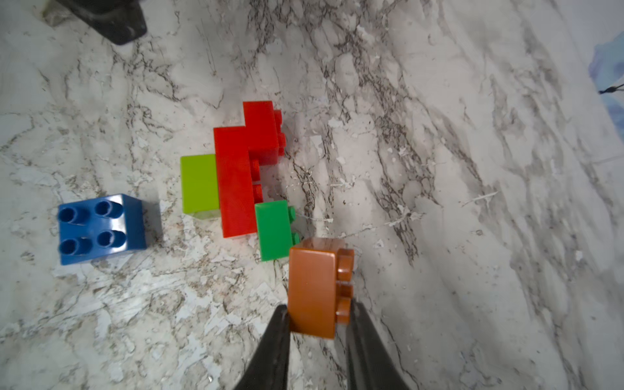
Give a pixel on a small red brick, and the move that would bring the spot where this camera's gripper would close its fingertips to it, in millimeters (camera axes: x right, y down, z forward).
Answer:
(262, 131), offset (-33, -87, 43)

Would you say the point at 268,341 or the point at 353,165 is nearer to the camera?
the point at 268,341

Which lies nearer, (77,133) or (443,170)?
(77,133)

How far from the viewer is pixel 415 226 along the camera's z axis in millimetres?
183

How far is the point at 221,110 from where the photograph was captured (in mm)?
169

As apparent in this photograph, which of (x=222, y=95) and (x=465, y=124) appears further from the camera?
(x=465, y=124)

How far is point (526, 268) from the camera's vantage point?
198 mm

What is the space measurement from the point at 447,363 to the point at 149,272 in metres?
0.22

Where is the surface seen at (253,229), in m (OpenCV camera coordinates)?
(-0.034, 0.019, 0.126)

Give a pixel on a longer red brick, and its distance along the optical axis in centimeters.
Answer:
[237, 189], 12.8 centimeters

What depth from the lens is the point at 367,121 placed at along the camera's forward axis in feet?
0.64

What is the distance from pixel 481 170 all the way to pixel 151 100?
288mm

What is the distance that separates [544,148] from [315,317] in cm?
30.5

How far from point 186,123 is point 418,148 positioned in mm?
194

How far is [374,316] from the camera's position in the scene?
161 mm

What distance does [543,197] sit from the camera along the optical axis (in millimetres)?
220

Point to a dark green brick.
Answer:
(273, 229)

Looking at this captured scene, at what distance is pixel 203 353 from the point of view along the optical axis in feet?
0.45

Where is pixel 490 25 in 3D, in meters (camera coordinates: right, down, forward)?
(0.209, -0.186, 0.258)

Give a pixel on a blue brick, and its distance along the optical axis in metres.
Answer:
[101, 229], 0.122 metres

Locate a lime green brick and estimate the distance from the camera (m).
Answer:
(199, 183), 0.126 m

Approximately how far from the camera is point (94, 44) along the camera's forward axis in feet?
0.52

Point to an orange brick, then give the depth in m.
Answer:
(314, 287), 0.081 m
